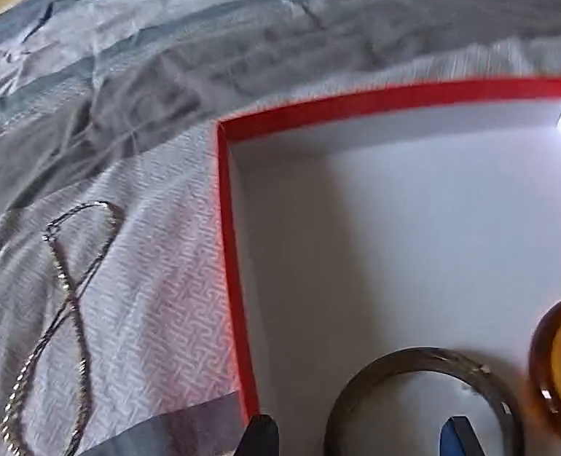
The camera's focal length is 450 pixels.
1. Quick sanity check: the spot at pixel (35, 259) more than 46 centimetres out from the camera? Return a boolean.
false
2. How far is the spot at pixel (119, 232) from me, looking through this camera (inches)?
9.8
